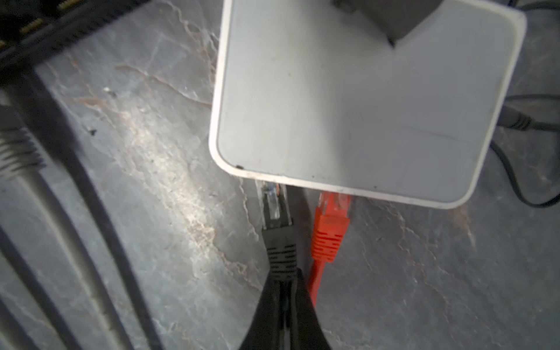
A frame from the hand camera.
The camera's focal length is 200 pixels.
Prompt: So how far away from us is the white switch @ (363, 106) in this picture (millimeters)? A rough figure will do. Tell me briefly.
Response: 74 mm, roughly.

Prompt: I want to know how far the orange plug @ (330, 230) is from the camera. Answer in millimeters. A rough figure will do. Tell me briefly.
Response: The orange plug @ (330, 230) sits about 86 mm away.

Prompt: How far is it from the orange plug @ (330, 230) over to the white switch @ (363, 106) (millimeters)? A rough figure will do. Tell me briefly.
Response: ~50 mm

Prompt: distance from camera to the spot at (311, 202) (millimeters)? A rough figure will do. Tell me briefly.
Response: The camera is 96 mm from the spot at (311, 202).

